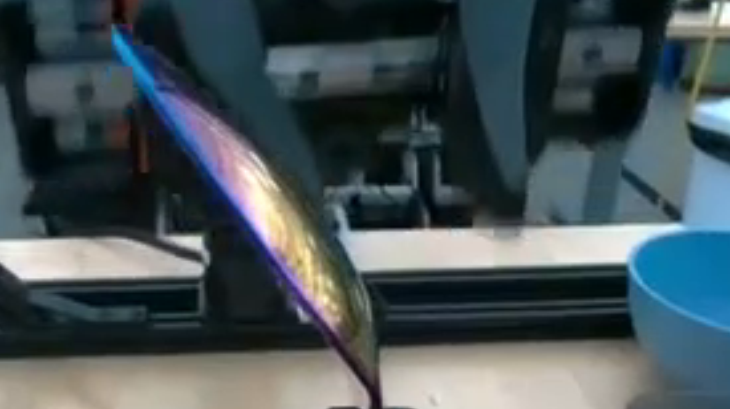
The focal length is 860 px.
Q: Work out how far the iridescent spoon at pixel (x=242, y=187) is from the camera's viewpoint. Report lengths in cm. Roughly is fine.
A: approximately 10 centimetres
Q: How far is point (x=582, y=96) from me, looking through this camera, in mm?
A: approximately 257 millimetres
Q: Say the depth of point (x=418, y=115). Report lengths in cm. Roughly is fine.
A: approximately 25 centimetres
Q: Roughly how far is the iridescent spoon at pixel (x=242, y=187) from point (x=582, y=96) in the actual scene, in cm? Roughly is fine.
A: approximately 17 centimetres
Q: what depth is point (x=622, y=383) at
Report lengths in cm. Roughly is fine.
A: approximately 54 centimetres
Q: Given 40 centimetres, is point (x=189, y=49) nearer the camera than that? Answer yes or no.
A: yes
